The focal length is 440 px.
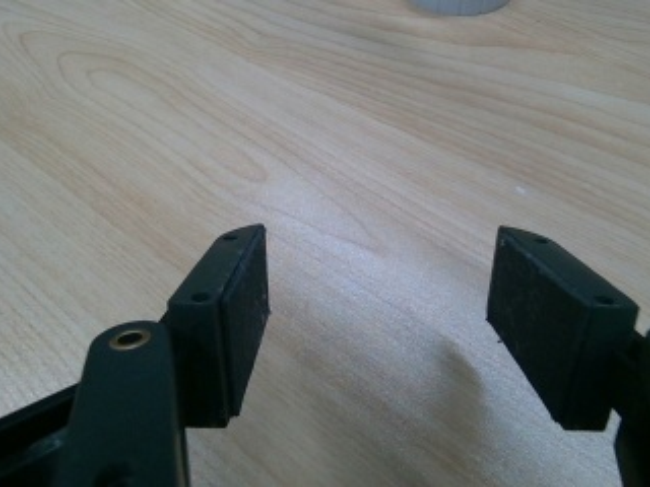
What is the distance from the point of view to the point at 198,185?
0.153 m

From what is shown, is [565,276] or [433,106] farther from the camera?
[433,106]

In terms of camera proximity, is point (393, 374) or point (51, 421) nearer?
point (51, 421)

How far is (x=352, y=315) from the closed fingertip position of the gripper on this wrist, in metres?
0.019

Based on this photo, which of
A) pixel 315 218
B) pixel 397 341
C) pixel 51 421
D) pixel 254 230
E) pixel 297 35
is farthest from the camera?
pixel 297 35

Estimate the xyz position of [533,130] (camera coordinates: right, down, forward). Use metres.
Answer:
(0.078, -0.042, 0.161)

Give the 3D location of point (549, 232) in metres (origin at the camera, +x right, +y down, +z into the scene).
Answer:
(0.071, -0.004, 0.136)

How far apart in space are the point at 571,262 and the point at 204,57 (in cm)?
17.4

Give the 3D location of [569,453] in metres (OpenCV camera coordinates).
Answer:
(0.058, 0.049, 0.101)

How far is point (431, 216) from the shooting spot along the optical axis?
14.1 cm

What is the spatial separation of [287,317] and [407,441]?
0.146 feet

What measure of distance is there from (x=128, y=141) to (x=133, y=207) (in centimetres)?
3.4

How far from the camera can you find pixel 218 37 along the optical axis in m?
0.203

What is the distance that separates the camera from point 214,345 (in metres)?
0.070

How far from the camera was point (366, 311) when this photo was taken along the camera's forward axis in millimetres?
124

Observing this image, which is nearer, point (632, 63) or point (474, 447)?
point (474, 447)

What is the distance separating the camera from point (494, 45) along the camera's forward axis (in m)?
0.192

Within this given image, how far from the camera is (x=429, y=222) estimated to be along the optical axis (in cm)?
14.0

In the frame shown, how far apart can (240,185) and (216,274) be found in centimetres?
8.0

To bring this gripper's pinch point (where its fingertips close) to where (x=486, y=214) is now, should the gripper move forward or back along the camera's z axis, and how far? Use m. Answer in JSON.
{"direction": "forward", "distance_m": 0.029}

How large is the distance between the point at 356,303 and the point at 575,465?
6.6 cm

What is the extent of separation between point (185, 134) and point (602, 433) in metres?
0.161

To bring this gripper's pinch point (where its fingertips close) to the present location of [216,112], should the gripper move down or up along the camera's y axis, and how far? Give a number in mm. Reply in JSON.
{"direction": "up", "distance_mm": 58}

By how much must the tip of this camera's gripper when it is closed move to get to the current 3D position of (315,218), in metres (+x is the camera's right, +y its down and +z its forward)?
(-0.016, -0.015, 0.031)

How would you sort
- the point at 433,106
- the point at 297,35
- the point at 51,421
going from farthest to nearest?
1. the point at 297,35
2. the point at 433,106
3. the point at 51,421

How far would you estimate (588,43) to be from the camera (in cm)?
19.0

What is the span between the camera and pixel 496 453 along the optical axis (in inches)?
4.01
